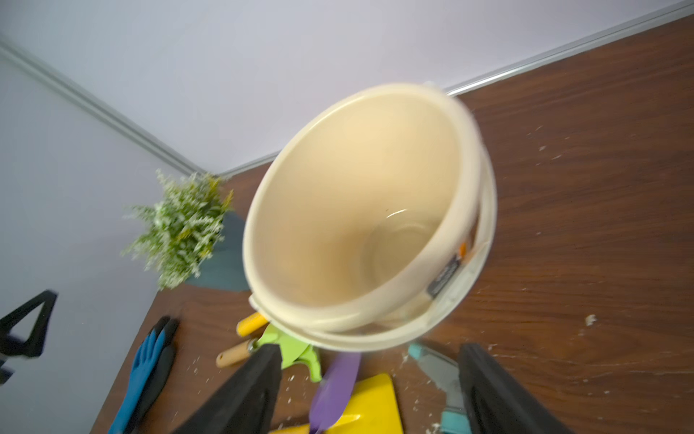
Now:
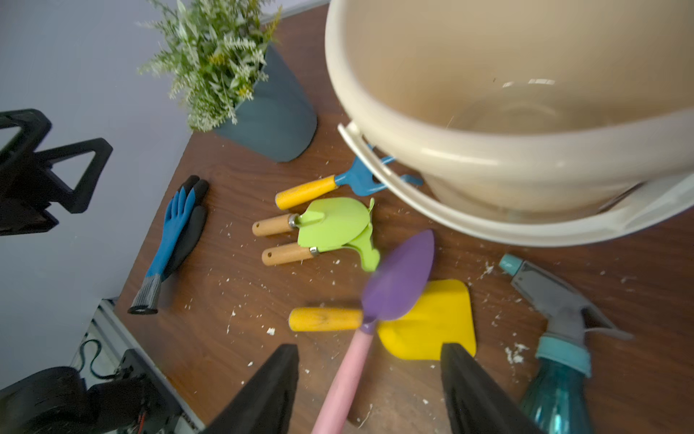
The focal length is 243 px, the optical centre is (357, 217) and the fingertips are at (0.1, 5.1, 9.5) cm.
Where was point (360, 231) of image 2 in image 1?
[307, 345]
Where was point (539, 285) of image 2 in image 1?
[435, 366]
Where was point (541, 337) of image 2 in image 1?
[442, 413]
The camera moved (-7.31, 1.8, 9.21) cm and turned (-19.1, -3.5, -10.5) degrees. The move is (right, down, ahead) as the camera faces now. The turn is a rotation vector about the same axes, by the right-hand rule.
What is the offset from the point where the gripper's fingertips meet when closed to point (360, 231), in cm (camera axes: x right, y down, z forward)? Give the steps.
Same point in image 1: (307, 345)
Lens distortion: small
Corrected for the turn = (307, 345) rotated by (19.1, 3.5, 10.5) degrees = (314, 245)
Shift in x = 314 - 360 = -46 px
Pixels from centre = 314 - 357 = -43 px
Depth = (focal length * move right - pixels from centre * move ahead) / shift = (243 * (-7.31) - (-43) * 9.21) / (-46) = (-1776.33 - (-396.03)) / (-46) = -1380.3 / (-46) = 30.0 cm
Right of the camera = (x - centre x) * depth / focal length = (360 - 357) * 30.0 / 243 = 0.4 cm
Down from the camera = (y - centre y) * depth / focal length = (231 - 217) * 30.0 / 243 = 1.7 cm
Offset = (right, down, depth) - fingertips = (0.4, 1.7, 30.0) - (0.1, 5.1, 9.5) = (0.3, -3.4, 20.5) cm
Between the fingers? no
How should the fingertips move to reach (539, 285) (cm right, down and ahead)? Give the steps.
Same point in image 1: (435, 366)
Lens distortion: small
Corrected for the turn = (435, 366) rotated by (19.1, 3.5, 10.5) degrees = (421, 283)
Shift in x = 421 - 539 = -118 px
Pixels from centre = 421 - 357 = 64 px
Depth = (focal length * move right - pixels from centre * move ahead) / shift = (243 * (-7.31) - 64 * 9.21) / (-118) = (-1776.33 - 589.44) / (-118) = -2365.77 / (-118) = 20.0 cm
Right of the camera: about 14.9 cm
Down from the camera: about 5.3 cm
Offset = (right, down, depth) - fingertips = (14.9, 5.3, 20.0) - (0.1, 5.1, 9.5) = (14.8, 0.2, 10.5) cm
Between the fingers? no
